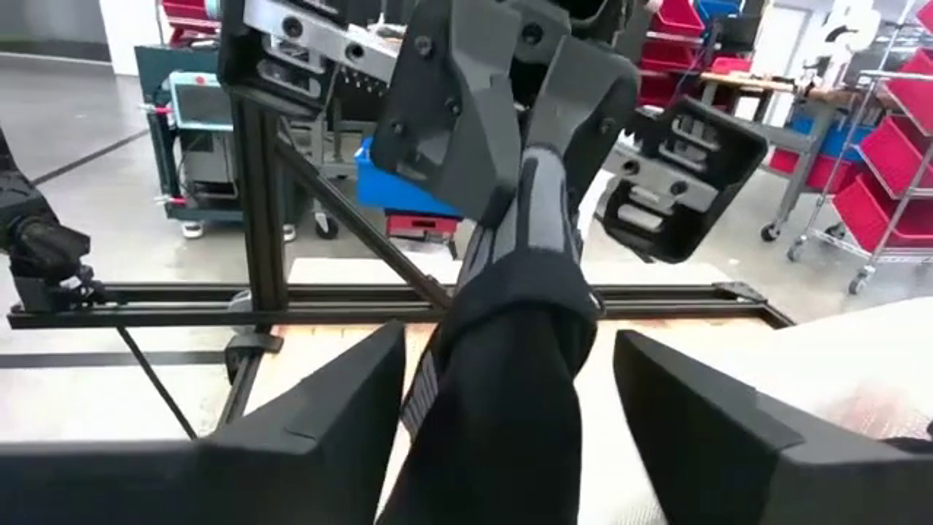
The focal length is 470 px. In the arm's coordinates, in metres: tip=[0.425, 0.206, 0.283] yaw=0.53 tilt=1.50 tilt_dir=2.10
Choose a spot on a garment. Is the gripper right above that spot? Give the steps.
Garment: at (509, 363)
Going straight down, the gripper lands: below the picture
Gap right in the picture ~ -0.004 m
Gap up in the picture ~ -0.022 m (measured parallel to the ground, though from here the point appears above the landing spot)
Picture right, in the arm's axes = (cos(yaw), sin(yaw)) = (cos(0.53), sin(0.53)) = (0.863, 0.506)
Picture up, in the arm's axes = (-sin(yaw), cos(yaw)) = (-0.506, 0.863)
Move = gap right * picture right + gap up * picture up = -0.004 * (0.863, 0.506) + (-0.022) * (-0.506, 0.863) = (0.008, -0.021) m
New position = tip + move = (0.425, 0.206) + (0.008, -0.021) = (0.433, 0.185) m
Distance to move = sqrt(0.008**2 + (-0.021)**2) = 0.022 m
Lined up (within 0.02 m)? 0.022 >= 0.02, so no
